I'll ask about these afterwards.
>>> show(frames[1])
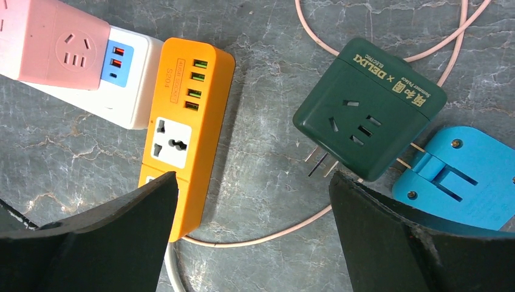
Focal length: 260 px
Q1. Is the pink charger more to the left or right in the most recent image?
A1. left

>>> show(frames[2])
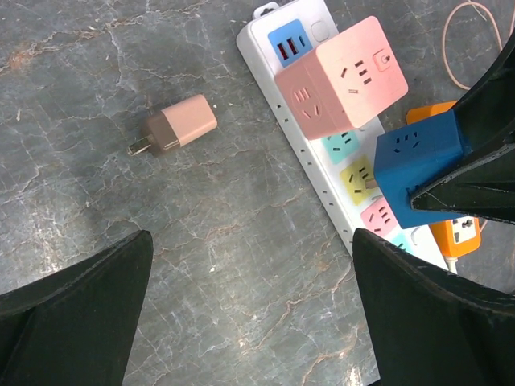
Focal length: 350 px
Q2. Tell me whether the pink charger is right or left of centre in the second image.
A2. right

